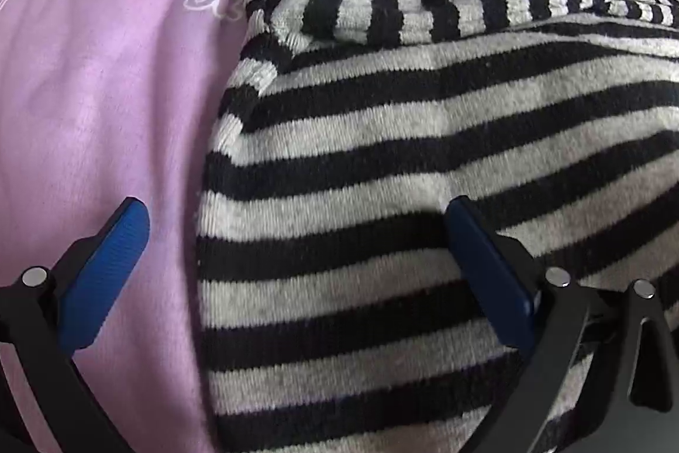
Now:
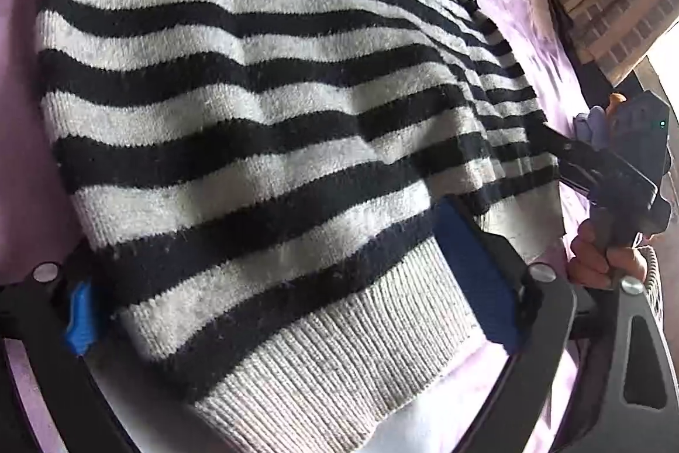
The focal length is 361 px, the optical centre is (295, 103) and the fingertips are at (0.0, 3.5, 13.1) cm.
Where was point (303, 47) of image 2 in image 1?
[541, 233]
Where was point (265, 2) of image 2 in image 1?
[492, 177]
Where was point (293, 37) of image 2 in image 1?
[528, 223]
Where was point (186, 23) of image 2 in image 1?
[388, 251]
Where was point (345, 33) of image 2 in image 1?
[597, 192]
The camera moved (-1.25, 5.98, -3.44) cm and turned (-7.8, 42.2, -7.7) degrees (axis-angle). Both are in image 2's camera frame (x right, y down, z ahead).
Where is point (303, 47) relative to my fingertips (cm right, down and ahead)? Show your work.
Same point in image 1: (541, 233)
Lens distortion: too large to triangulate
Depth by eye ≈ 16.5 cm
Right of the camera = (x - centre x) · depth / focal length = (303 - 295) · 16.5 / 361 = 0.4 cm
Down from the camera = (y - centre y) · depth / focal length = (47 - 103) · 16.5 / 361 = -2.6 cm
From the fingertips = (right, down, depth) - fingertips = (0.4, -2.6, 16.5) - (0.0, 3.5, 13.1) = (0.4, -6.1, 3.4) cm
Between the fingers? no
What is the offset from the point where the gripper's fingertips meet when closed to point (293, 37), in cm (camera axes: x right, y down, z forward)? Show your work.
Same point in image 1: (528, 223)
Lens distortion: too large to triangulate
Depth by eye ≈ 16.4 cm
Right of the camera = (x - centre x) · depth / focal length = (293 - 295) · 16.4 / 361 = -0.1 cm
Down from the camera = (y - centre y) · depth / focal length = (37 - 103) · 16.4 / 361 = -3.0 cm
From the fingertips = (right, down, depth) - fingertips = (-0.1, -3.0, 16.4) - (0.0, 3.5, 13.1) = (-0.1, -6.5, 3.3) cm
Between the fingers? no
